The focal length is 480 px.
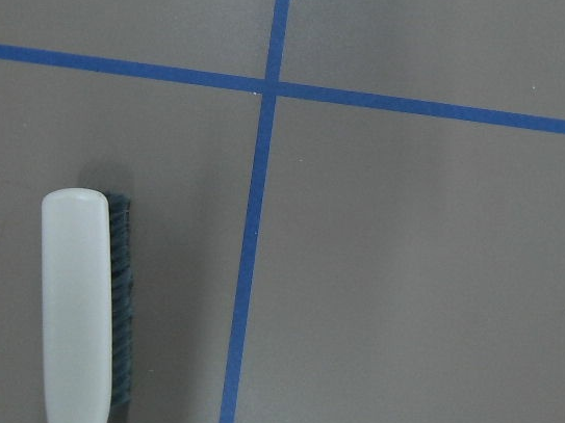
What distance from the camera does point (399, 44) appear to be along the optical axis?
34.6 centimetres

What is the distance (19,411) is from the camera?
32.6cm

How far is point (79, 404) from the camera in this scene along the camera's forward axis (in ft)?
0.968

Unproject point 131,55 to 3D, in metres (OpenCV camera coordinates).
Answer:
(-0.106, -0.109, 0.341)

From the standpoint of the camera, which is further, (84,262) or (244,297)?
(244,297)

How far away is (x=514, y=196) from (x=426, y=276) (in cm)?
8.6

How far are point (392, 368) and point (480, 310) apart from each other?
2.93 inches

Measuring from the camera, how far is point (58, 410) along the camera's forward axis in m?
0.291

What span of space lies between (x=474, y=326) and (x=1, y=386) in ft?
1.079

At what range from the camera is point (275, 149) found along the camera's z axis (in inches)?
13.37

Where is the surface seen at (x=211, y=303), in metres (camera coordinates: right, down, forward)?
(-0.049, 0.064, 0.332)

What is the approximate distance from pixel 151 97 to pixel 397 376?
26.1cm

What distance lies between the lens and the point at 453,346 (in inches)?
13.19

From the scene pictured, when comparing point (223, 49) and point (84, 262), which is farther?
point (223, 49)

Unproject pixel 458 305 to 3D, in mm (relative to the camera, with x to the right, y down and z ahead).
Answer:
(124, 66, 337)

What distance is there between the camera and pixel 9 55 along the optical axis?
338 millimetres

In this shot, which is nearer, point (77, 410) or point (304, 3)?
point (77, 410)

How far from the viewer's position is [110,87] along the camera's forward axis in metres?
0.339

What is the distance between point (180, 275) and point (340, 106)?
0.164 m

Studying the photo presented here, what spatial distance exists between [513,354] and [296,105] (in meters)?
0.234

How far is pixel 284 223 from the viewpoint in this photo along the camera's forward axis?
337 millimetres
